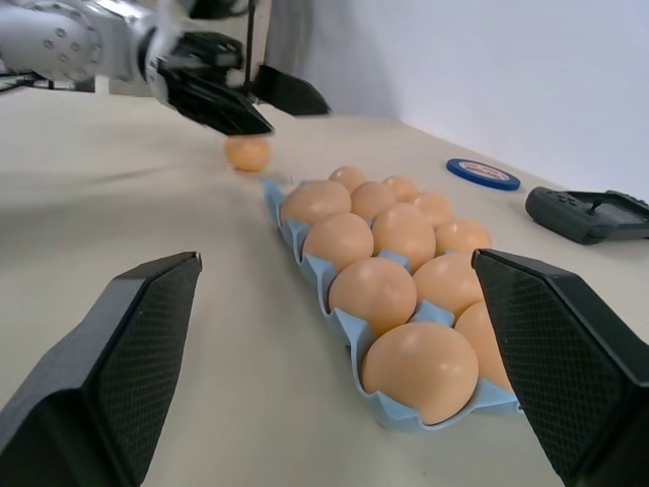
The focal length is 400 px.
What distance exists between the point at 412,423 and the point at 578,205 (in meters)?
0.405

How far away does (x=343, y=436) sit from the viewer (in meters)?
0.159

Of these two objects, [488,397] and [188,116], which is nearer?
[488,397]

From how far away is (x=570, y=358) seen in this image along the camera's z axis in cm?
6.6

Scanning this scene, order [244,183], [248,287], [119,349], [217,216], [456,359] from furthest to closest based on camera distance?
[244,183] → [217,216] → [248,287] → [456,359] → [119,349]

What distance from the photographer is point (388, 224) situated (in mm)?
255

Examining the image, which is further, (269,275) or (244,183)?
(244,183)

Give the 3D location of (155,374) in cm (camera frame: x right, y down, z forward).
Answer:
(-3.1, 2.5, 7.4)

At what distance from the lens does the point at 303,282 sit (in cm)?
25.7

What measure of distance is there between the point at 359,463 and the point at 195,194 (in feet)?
0.871

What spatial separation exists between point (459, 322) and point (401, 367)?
0.162 feet

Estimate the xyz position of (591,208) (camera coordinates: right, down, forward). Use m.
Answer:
(0.301, -0.036, 0.435)

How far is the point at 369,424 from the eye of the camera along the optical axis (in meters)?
0.167

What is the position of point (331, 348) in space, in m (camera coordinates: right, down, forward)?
(0.006, 0.055, 0.206)

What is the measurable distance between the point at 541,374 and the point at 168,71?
0.930 ft

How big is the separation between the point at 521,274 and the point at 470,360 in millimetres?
93

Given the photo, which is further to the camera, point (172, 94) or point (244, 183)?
point (244, 183)

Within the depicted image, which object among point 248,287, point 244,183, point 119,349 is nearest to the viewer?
point 119,349

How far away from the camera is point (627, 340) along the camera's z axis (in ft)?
0.201

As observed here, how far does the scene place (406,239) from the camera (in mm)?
248

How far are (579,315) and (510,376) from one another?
27 millimetres

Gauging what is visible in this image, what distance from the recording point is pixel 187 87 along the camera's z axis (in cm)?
26.6

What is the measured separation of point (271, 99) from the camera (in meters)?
0.321
